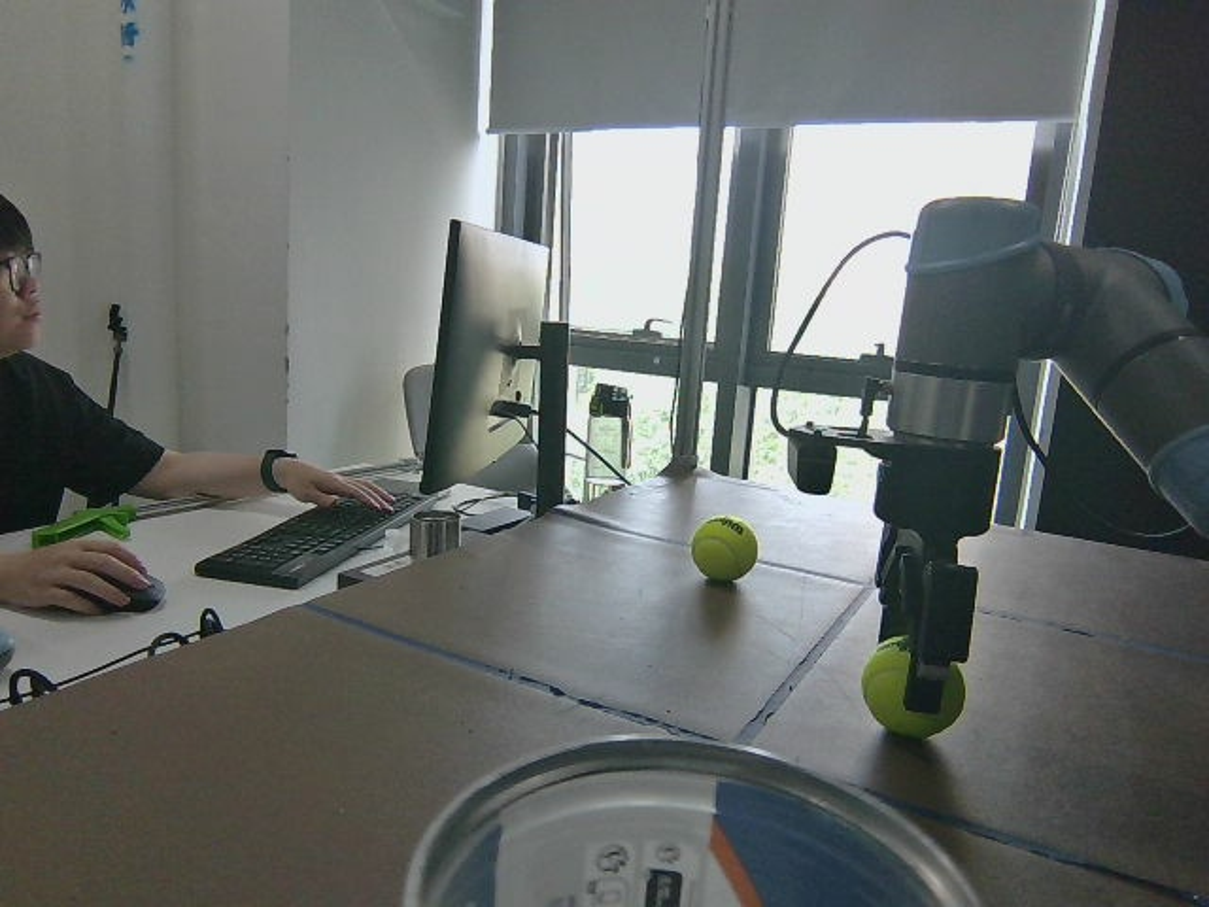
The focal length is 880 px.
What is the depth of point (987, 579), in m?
0.967
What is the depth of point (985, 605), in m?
0.881
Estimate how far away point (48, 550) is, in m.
0.964
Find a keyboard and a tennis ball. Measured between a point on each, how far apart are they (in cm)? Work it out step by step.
Keyboard: pixel (316, 539), depth ≈ 120.4 cm
Tennis ball: pixel (724, 539), depth ≈ 86.7 cm
Offset in the image plane ≈ 51.4 cm
Depth offset = 120.4 − 86.7 = 33.7 cm
Total distance = √(offset in the image plane² + depth offset²) = √(51.4² + 33.7²) = 61.5 cm
